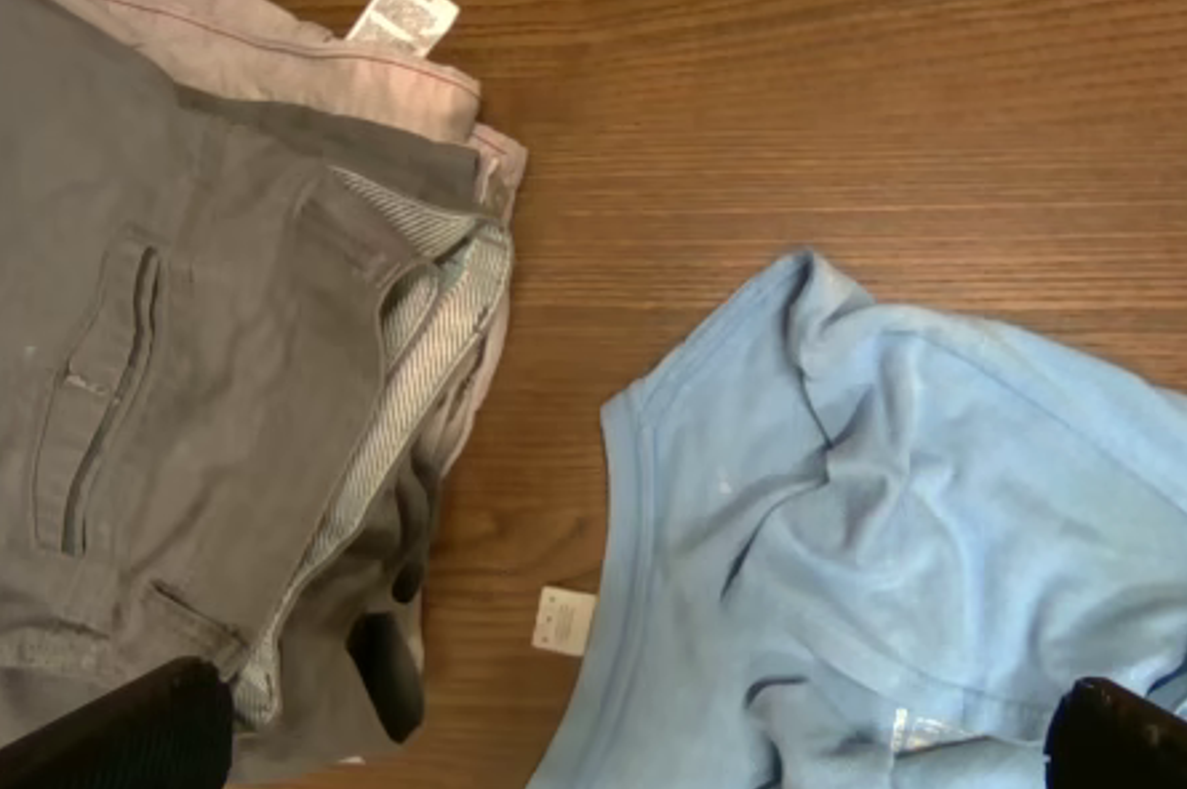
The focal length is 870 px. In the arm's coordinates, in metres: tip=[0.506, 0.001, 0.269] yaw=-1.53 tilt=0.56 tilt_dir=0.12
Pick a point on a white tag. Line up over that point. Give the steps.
White tag: at (409, 17)
Spot straight below the gripper: (676, 550)
Offset right in the picture: about -0.123 m
Offset up in the picture: about 0.238 m
Picture right, in the arm's axes = (cos(yaw), sin(yaw)) = (cos(-1.53), sin(-1.53)) = (0.041, -0.999)
Picture up, in the arm's axes = (-sin(yaw), cos(yaw)) = (0.999, 0.041)
Move = offset right * picture right + offset up * picture up = -0.123 * (0.041, -0.999) + 0.238 * (0.999, 0.041) = (0.233, 0.133) m
New position = tip + move = (0.506, 0.001) + (0.233, 0.133) = (0.739, 0.134) m
Distance to move = sqrt(0.233^2 + 0.133^2) = 0.268 m
Lined up already (within 0.02 m)? 0.268 >= 0.02, so no
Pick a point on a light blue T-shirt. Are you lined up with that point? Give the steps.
Light blue T-shirt: at (942, 523)
Spot straight below the gripper: (676, 550)
Offset right in the picture: about 0.109 m
Offset up in the picture: about 0.013 m
Picture right, in the arm's axes = (cos(yaw), sin(yaw)) = (cos(-1.53), sin(-1.53)) = (0.041, -0.999)
Picture up, in the arm's axes = (-sin(yaw), cos(yaw)) = (0.999, 0.041)
Move = offset right * picture right + offset up * picture up = 0.109 * (0.041, -0.999) + 0.013 * (0.999, 0.041) = (0.017, -0.108) m
New position = tip + move = (0.506, 0.001) + (0.017, -0.108) = (0.523, -0.107) m
Distance to move = sqrt(0.017^2 + (-0.108)^2) = 0.109 m
Lined up (within 0.02 m)? 0.109 >= 0.02, so no
